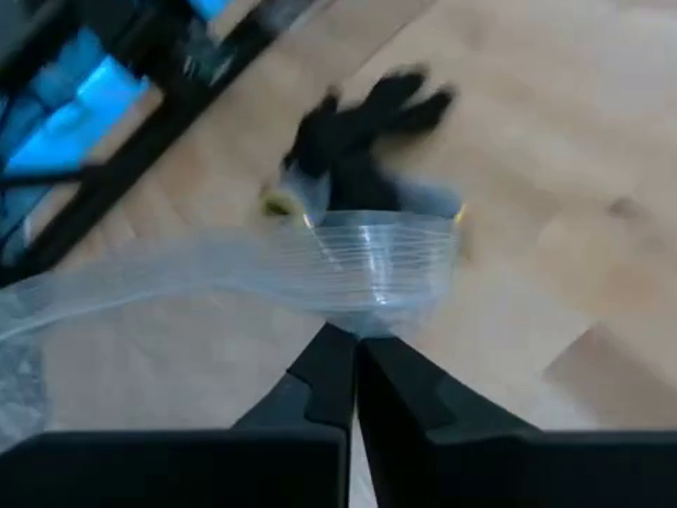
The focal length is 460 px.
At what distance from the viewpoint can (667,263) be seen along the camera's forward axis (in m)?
0.286

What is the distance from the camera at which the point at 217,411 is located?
0.385 m

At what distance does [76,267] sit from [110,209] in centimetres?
9.2

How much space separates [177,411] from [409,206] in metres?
0.272

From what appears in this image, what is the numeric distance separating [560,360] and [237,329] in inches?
10.39

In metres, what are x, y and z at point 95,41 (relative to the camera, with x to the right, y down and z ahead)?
(-0.276, -0.241, 0.500)

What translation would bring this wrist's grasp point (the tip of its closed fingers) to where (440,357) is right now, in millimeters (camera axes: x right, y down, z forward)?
(67, 53, 213)

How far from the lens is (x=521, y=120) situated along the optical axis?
37.9 centimetres

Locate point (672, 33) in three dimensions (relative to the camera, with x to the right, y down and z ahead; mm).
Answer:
(246, -163, 353)

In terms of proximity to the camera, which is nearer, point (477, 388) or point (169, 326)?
point (477, 388)

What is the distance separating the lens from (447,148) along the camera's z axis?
400 mm

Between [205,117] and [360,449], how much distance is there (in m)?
0.478

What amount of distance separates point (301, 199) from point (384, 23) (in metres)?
0.254

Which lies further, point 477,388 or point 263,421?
point 477,388

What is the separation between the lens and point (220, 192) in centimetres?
52.2

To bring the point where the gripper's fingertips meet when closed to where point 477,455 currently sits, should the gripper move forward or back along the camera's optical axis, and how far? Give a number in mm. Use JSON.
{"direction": "back", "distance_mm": 65}

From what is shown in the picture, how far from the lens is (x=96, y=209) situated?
0.620 meters

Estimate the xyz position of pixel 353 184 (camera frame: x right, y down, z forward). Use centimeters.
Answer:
(1.1, -5.6, 36.9)

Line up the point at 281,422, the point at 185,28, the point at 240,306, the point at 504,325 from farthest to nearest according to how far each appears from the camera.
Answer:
the point at 185,28
the point at 240,306
the point at 504,325
the point at 281,422

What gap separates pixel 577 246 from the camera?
31.4 centimetres

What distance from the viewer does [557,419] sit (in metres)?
0.275

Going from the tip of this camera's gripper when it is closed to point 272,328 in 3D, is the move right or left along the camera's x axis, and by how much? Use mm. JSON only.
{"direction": "left", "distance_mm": 62}

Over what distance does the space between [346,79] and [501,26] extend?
161 mm

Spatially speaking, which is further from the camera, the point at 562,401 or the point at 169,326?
the point at 169,326

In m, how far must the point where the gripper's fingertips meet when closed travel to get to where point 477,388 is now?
0.223

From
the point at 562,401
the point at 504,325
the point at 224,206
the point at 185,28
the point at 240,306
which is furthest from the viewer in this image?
the point at 185,28

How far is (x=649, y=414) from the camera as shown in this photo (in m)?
0.257
